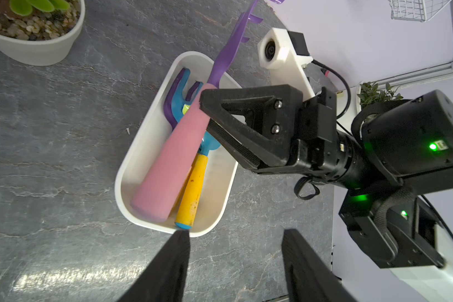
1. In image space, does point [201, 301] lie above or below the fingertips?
below
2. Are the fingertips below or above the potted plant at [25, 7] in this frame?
below
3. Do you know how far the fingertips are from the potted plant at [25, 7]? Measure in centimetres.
22.3 cm
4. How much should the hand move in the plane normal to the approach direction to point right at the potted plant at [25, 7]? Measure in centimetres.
left: 16.3 cm; up: 10.5 cm
